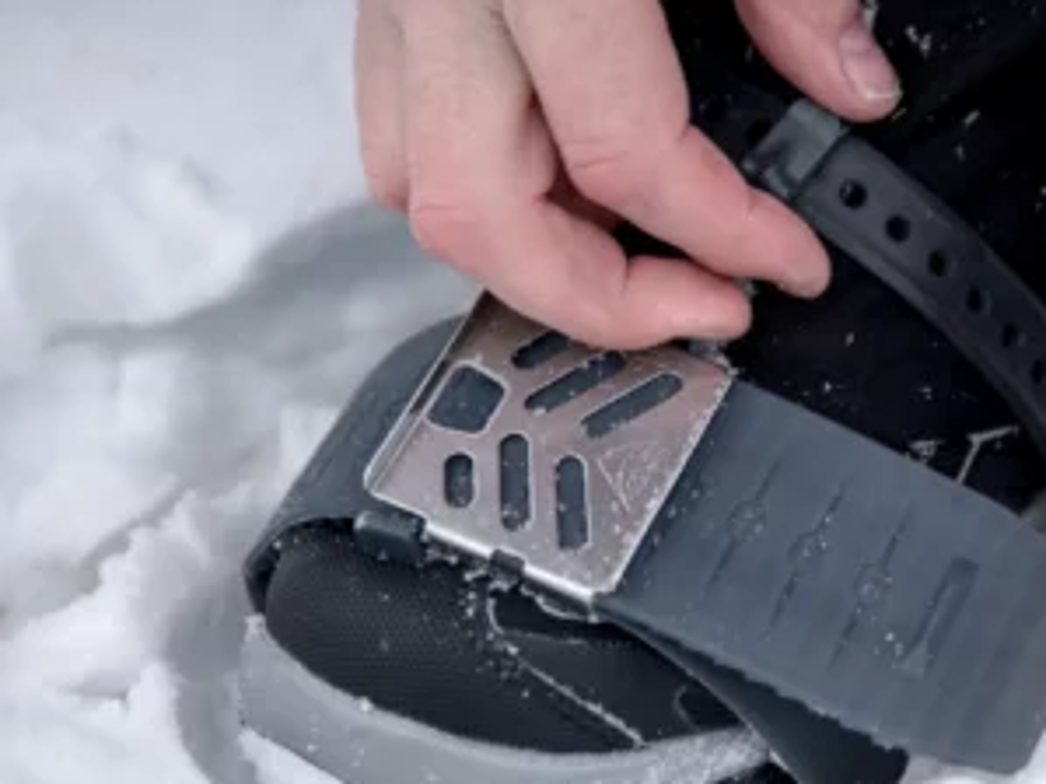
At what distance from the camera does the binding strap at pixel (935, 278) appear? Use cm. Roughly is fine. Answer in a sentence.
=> Looking through the camera, the binding strap at pixel (935, 278) is about 58cm away.
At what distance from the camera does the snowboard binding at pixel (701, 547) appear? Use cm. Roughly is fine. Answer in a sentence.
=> Looking through the camera, the snowboard binding at pixel (701, 547) is about 55cm away.
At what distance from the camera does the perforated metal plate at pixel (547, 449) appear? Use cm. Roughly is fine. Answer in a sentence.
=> Looking through the camera, the perforated metal plate at pixel (547, 449) is about 56cm away.
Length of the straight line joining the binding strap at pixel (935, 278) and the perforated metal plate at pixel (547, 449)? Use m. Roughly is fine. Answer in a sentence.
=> The binding strap at pixel (935, 278) and the perforated metal plate at pixel (547, 449) are 0.10m apart.
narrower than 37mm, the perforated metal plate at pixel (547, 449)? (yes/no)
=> No
